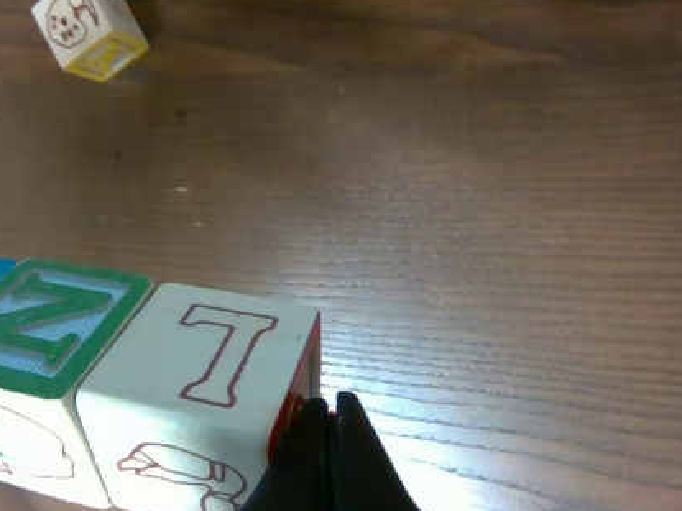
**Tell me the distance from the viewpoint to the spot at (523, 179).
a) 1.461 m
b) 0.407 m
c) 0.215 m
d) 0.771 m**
c

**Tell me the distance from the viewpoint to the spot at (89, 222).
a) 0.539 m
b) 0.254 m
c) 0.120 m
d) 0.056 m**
b

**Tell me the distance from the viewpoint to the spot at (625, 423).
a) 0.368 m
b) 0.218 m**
b

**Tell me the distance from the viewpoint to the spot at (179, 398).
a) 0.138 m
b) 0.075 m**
b

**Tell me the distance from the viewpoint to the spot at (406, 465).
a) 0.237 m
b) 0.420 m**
a

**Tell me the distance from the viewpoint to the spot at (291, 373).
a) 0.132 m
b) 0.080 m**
b

